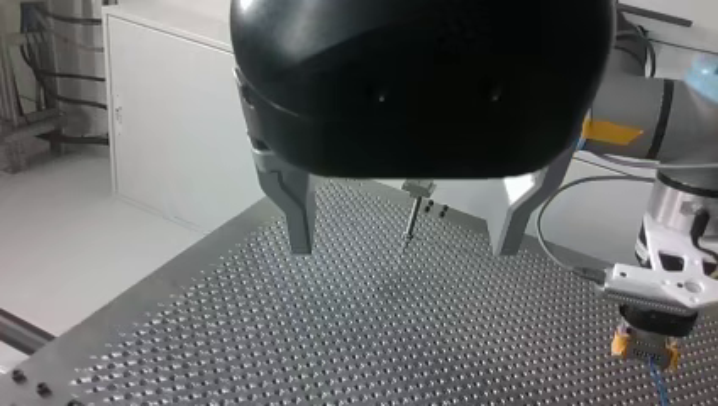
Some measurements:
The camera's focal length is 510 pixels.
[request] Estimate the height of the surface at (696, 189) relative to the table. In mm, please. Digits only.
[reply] 288
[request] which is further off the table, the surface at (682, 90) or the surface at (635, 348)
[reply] surface at (682, 90)
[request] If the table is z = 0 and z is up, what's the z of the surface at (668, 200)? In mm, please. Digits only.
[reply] 269
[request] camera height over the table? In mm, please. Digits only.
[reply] 435
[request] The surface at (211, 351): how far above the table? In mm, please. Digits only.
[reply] 0
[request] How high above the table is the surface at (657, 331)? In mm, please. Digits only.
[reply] 129
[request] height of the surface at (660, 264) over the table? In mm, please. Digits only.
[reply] 225
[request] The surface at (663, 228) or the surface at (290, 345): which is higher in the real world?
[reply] surface at (663, 228)
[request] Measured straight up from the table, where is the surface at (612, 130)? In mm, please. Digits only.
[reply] 318
